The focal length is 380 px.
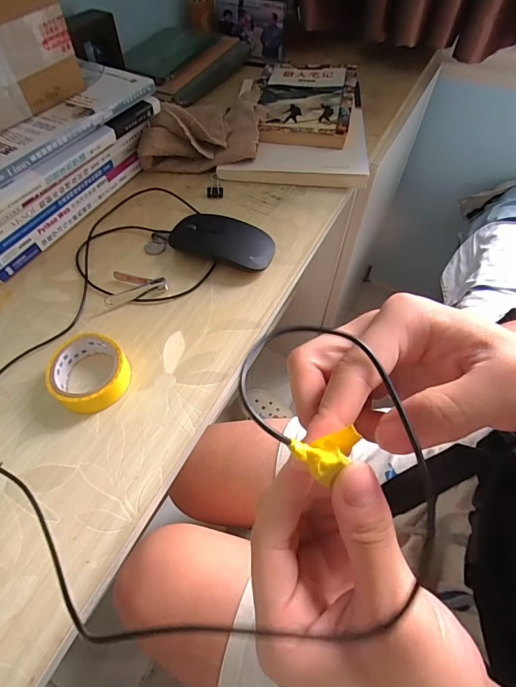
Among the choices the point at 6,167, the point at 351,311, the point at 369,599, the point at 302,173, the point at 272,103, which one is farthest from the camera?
the point at 351,311

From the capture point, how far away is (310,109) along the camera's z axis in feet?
1.669

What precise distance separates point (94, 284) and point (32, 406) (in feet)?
0.424

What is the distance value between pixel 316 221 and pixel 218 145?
16.4 cm

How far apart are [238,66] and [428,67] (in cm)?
32.6

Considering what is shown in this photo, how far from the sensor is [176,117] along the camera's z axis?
17.11 inches

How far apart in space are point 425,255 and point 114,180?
1.022 meters

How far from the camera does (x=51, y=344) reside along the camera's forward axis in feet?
1.079

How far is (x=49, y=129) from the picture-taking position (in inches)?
13.43

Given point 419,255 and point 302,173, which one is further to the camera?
point 419,255

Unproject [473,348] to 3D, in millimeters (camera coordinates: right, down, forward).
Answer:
(92, 1, 166)

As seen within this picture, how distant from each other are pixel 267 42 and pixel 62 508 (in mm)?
750

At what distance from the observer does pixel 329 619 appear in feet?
0.526

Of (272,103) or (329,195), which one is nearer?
(329,195)

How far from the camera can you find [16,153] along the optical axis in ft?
1.050

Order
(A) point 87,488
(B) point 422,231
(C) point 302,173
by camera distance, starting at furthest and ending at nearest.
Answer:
(B) point 422,231 → (C) point 302,173 → (A) point 87,488

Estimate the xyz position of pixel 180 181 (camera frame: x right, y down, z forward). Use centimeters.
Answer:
(-9.8, -20.7, 46.1)

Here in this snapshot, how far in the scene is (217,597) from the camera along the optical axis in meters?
0.346

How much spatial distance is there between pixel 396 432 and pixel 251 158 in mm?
397

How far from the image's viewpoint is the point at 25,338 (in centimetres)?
33.6

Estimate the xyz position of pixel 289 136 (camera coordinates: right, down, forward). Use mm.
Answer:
(40, -272, 477)

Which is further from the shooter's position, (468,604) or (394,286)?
(394,286)

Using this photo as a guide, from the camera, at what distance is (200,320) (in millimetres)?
352
